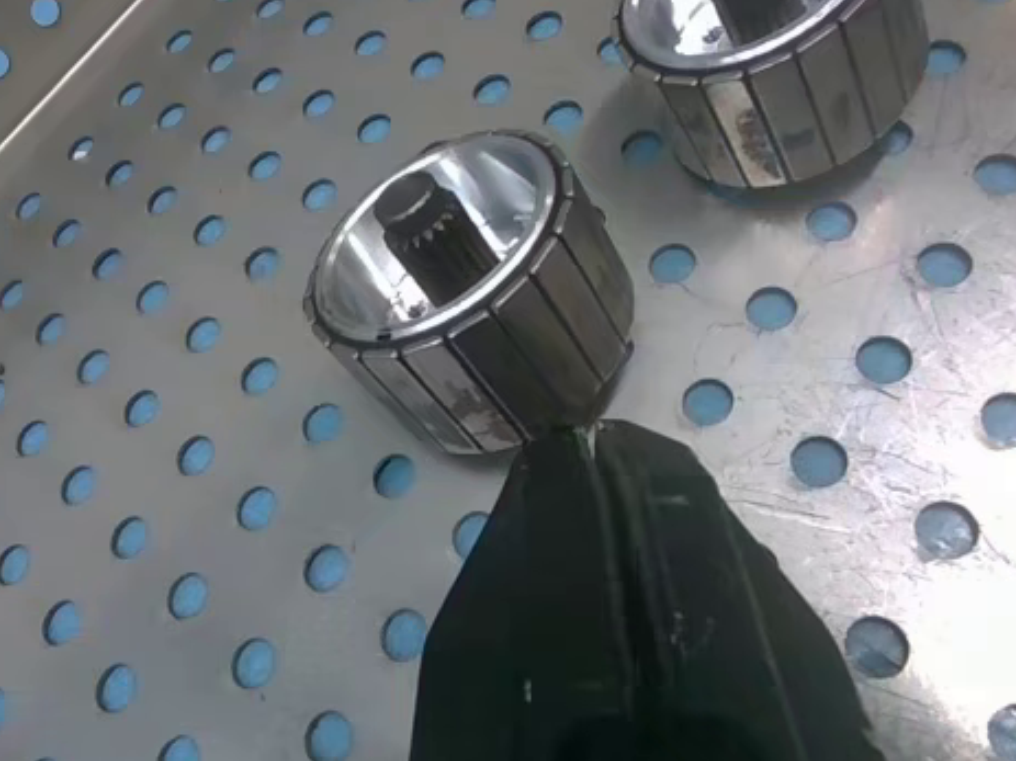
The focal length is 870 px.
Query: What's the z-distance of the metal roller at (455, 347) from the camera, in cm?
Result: approx. 10.0 cm
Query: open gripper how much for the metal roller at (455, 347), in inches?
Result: approx. 1.5 in
